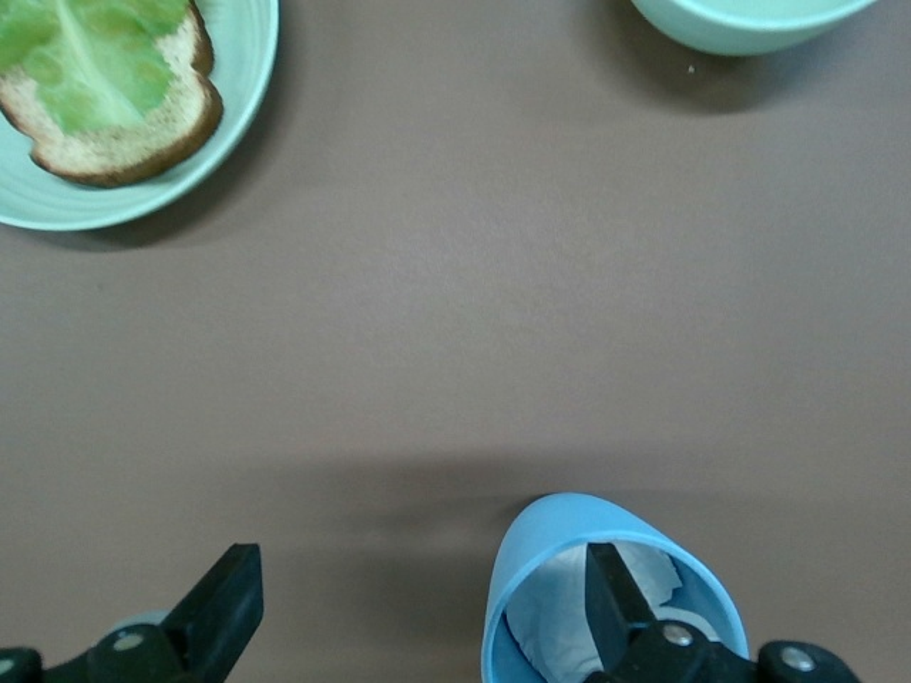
* **sideways offset of the pale green bowl at (x=719, y=27) from fingertips:** 11.1 cm right.
* **Image-frame vertical shift to point the gripper at the pale green plate at (x=39, y=199):** Up.
* **the pale green plate at (x=39, y=199) L/R of the jaws:** Left.
* **the pale green plate at (x=39, y=199) forward distance from tips along the gripper's pointing direction:** 11.1 cm.
